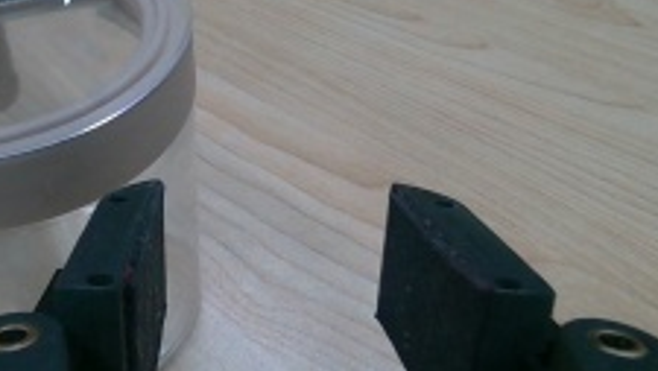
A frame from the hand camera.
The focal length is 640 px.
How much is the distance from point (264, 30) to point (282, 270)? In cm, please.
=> 13.2 centimeters
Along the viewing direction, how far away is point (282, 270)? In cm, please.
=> 19.6 centimeters
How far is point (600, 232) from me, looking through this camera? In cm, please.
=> 22.4 centimeters
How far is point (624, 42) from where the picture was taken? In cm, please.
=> 30.6 centimeters
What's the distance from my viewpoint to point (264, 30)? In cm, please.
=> 28.6 centimeters
